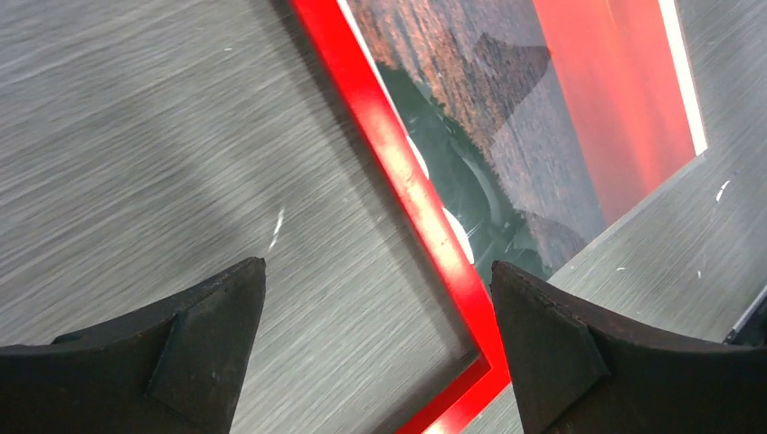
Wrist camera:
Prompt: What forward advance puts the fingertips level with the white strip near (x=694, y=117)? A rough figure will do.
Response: Around 22 cm forward.

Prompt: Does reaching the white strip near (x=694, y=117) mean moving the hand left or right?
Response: Right, no doubt.

